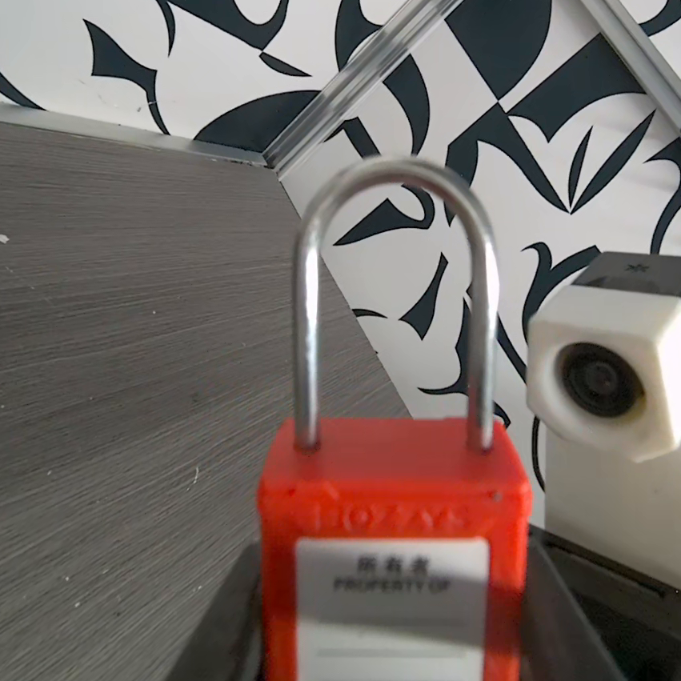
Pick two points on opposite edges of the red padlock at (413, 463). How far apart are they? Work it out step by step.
Physical size ≈ 3.7 cm
Opposite edges: (266, 461), (523, 466)
Apparent size = √((523 − 266)² + (466 − 461)²) = 257 px
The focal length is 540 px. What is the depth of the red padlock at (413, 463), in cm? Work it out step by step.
Distance from the camera = focal length × physical size / apparent size = 540 × 3.7 / 257 = 7.8 cm
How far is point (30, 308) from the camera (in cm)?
37.4
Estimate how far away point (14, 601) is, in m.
0.278
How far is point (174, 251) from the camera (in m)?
0.518
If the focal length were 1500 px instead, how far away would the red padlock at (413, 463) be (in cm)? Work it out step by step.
Distance from the camera = focal length × physical size / apparent size = 1500 × 3.7 / 257 = 21.6 cm
